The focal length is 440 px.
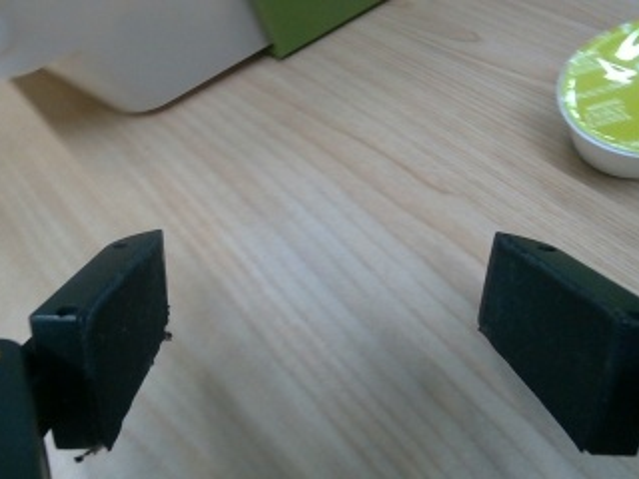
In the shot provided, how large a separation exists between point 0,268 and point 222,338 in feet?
0.249

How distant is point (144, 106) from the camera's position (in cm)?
16.8

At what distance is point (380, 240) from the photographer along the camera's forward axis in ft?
0.471

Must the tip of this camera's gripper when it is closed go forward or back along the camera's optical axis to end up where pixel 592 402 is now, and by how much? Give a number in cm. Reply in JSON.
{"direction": "back", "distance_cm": 4.1}

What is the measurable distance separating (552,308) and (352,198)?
0.272 feet

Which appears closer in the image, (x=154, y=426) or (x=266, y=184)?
(x=154, y=426)

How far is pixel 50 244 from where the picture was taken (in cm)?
13.4

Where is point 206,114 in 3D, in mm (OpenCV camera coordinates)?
(-46, -51, 174)

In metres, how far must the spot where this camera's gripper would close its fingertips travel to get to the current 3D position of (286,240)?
0.031

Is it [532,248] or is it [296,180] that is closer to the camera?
[532,248]

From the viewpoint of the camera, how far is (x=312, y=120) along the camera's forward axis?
0.175 m

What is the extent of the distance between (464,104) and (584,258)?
0.257ft

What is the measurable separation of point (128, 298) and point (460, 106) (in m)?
0.159

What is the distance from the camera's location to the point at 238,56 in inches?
7.20

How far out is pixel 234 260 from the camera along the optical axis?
13.5 cm

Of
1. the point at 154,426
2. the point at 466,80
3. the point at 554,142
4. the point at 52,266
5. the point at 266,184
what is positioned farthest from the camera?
the point at 466,80

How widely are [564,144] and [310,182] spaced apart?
0.100 meters

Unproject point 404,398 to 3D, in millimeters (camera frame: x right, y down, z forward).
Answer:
(22, 41, 115)

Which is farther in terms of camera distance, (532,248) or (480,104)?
(480,104)

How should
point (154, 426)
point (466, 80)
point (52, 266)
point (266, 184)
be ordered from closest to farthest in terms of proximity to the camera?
point (154, 426) → point (52, 266) → point (266, 184) → point (466, 80)

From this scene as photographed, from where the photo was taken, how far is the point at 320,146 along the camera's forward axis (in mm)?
167

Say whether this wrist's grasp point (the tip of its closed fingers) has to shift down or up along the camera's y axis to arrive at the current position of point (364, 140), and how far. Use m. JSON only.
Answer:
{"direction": "up", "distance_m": 0.045}

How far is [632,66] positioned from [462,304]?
3.81 inches

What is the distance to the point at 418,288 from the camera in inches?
5.28

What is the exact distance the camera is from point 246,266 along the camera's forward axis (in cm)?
13.4

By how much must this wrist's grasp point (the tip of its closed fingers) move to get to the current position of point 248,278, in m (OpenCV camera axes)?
(-0.021, 0.006, 0.020)

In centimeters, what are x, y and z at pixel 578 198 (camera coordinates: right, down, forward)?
(9.0, -1.4, 15.9)
